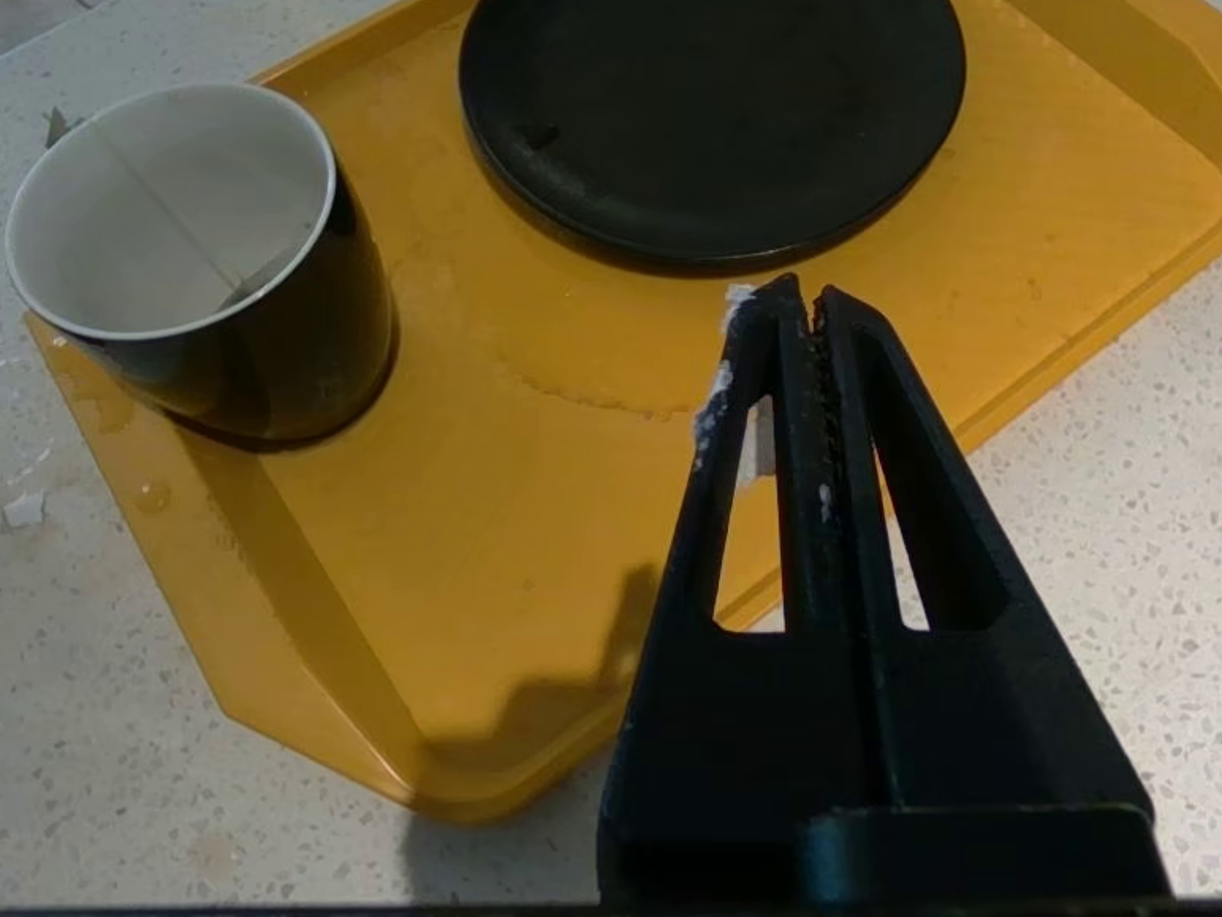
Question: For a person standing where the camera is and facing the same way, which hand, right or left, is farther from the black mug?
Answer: Right.

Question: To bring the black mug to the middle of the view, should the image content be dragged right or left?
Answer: Right.

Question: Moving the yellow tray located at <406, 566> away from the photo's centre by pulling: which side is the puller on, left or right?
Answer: Left.

